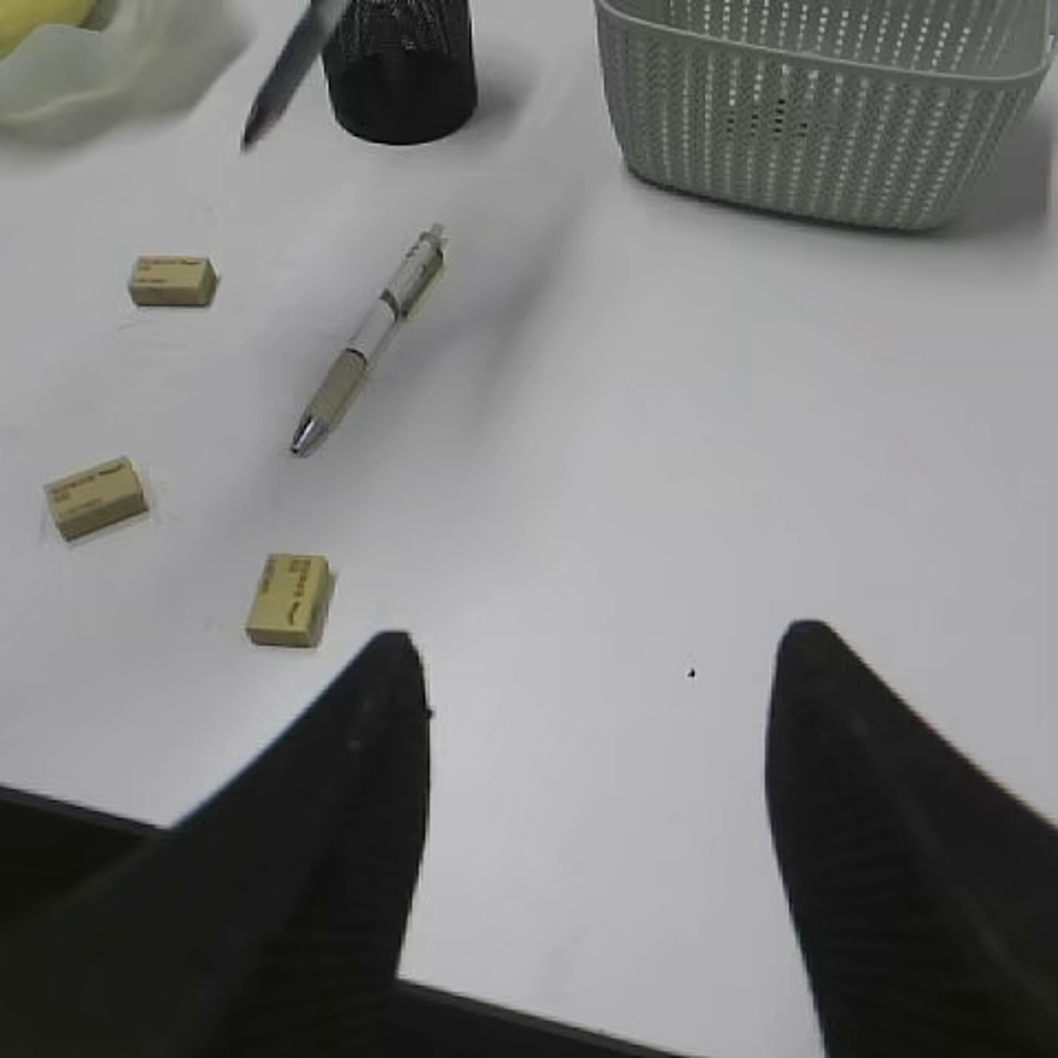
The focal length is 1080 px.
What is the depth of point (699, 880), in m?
0.321
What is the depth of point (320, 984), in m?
0.078
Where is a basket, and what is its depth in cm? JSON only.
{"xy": [847, 111], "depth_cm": 45.0}
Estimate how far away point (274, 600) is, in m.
0.363
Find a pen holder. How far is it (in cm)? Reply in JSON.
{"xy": [397, 60], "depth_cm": 51.0}
